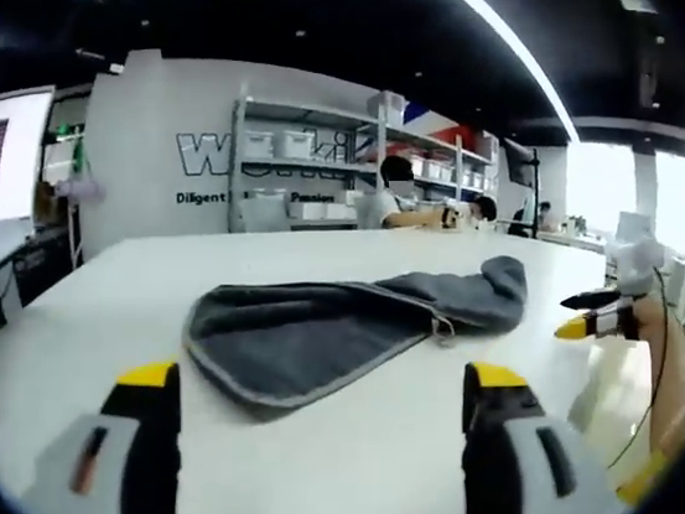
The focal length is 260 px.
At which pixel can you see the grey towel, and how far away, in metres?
(327, 328), 0.319 metres

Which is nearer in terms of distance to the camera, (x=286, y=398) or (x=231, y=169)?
(x=286, y=398)

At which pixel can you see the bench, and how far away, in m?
(315,446), 0.150 m

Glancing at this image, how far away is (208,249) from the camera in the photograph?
0.770 m

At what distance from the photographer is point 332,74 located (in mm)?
2829

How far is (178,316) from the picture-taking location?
1.051 ft

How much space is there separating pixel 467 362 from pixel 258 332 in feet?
0.811

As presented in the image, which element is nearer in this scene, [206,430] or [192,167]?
[206,430]

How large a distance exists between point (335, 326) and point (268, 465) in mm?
207

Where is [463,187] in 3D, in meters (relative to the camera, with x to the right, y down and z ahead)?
(1.954, -1.094, 3.763)

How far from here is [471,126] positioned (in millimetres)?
4569

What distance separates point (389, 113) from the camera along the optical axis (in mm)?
2682

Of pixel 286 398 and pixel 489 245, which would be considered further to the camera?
pixel 489 245

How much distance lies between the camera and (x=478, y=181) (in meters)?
3.964

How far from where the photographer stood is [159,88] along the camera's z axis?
175.3 cm

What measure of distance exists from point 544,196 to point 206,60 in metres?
6.900

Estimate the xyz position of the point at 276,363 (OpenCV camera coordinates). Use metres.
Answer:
(-0.064, 0.106, 0.238)

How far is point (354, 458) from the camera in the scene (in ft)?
0.460

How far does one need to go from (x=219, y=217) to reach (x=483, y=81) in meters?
4.075
